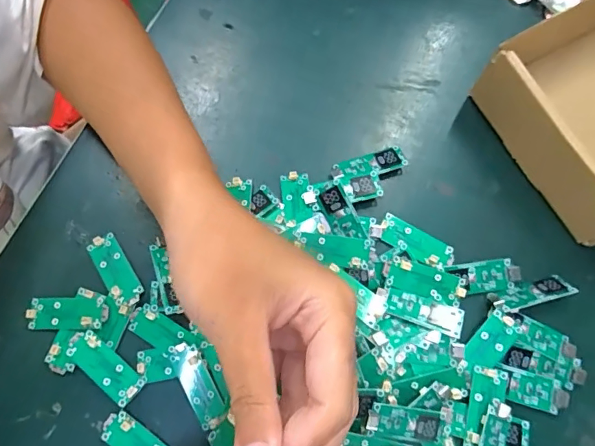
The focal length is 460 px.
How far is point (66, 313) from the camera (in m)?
0.28
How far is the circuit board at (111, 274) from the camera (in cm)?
29.6
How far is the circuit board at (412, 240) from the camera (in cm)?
30.0
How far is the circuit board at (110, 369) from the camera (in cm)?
27.9
